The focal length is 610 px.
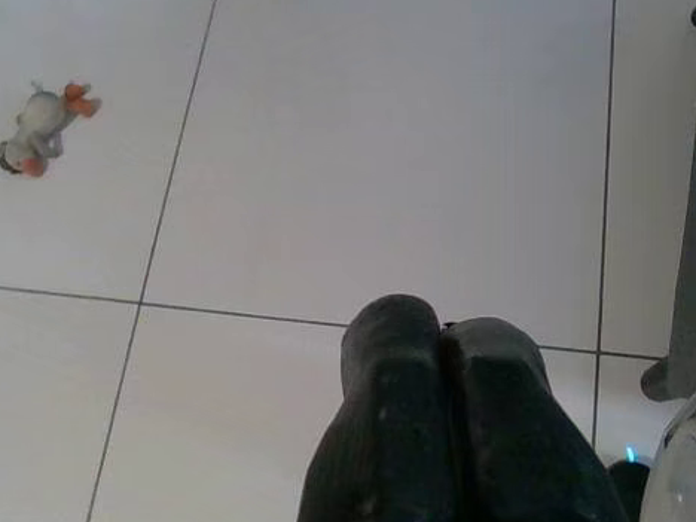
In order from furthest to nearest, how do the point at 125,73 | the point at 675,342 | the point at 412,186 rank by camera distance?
the point at 125,73 > the point at 412,186 > the point at 675,342

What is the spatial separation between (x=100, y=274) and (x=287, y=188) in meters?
0.287

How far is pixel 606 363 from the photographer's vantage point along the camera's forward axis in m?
0.654

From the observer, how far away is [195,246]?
2.702 ft

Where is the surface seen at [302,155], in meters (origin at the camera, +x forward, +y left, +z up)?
(0.820, 0.061, 0.141)

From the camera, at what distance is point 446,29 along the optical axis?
822 mm

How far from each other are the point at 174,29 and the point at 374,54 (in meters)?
0.317

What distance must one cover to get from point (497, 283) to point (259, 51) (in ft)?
1.574

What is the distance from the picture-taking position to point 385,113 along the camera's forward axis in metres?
0.808

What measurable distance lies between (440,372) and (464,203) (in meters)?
0.691

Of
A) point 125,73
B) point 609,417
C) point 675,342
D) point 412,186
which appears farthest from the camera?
point 125,73

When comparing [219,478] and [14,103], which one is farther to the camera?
[14,103]

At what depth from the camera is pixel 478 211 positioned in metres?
0.738

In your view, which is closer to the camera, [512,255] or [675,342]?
[675,342]

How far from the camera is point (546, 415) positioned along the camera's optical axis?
0.066 m

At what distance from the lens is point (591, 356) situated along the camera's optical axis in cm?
65.9

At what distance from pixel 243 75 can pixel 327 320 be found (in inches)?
15.14

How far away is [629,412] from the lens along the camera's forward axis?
631 mm

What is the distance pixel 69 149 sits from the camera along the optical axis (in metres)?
0.916

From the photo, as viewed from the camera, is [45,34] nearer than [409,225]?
No

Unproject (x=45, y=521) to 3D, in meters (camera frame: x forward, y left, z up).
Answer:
(0.774, 0.383, -0.330)

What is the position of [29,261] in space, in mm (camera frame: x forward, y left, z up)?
(882, 454, -1)

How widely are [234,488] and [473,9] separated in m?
0.694
